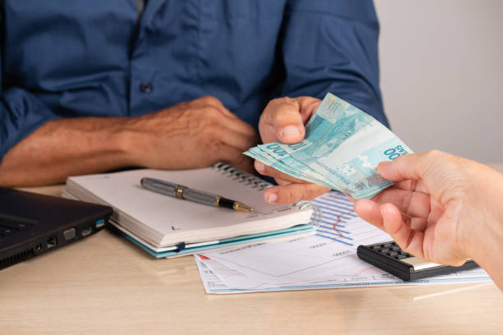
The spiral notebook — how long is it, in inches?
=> around 9.7 inches
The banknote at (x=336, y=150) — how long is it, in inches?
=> around 6.1 inches
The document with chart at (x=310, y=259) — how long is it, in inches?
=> around 10.1 inches
